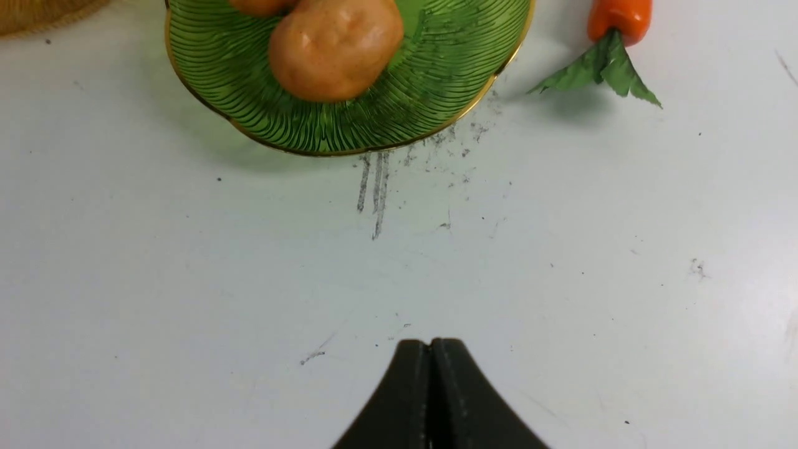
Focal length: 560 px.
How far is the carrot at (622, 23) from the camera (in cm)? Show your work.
Real span ≈ 3.9 cm
Opposite edges: (588, 23), (649, 23)
Span in the image = 649 − 588 = 61 px
Depth = focal length × real span / span in the image = 560 × 3.9 / 61 = 35.8 cm
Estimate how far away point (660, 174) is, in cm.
38.1
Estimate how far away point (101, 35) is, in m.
0.429
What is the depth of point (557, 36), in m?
0.409
